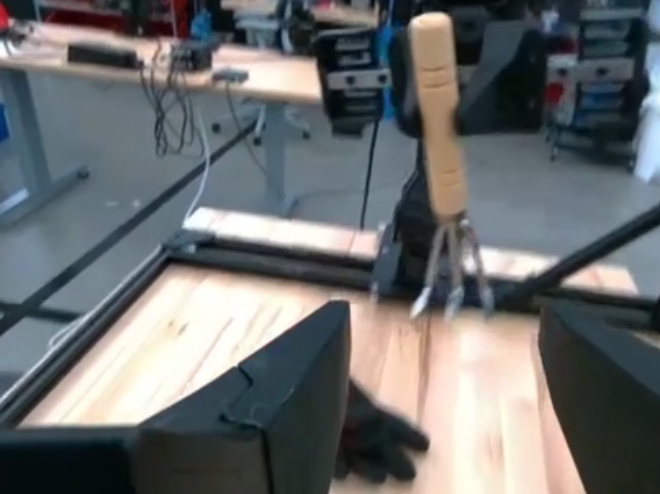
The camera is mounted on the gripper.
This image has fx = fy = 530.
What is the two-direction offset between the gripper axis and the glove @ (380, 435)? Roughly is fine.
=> Left 1 inch, down 12 inches
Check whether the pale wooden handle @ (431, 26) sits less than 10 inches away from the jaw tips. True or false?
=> True
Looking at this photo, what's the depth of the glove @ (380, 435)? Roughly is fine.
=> Approx. 20 inches
